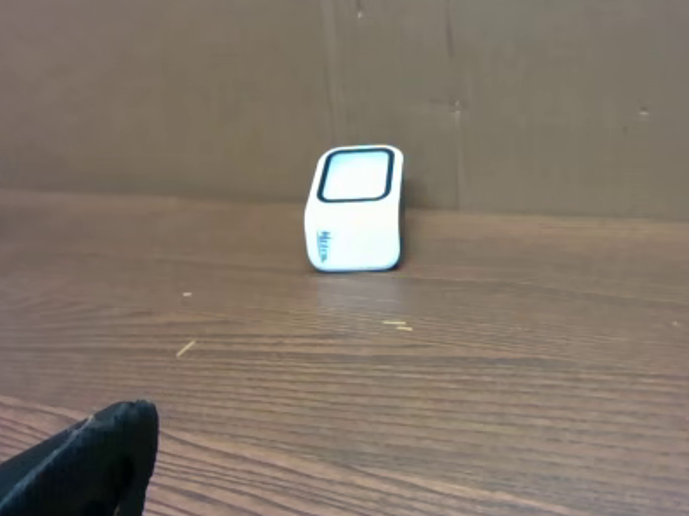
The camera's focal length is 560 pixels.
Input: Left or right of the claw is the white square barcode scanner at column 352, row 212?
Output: left
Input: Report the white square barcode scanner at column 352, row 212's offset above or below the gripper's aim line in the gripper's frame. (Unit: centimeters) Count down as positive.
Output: 13.5
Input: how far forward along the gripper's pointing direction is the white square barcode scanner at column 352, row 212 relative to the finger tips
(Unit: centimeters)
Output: 41.4
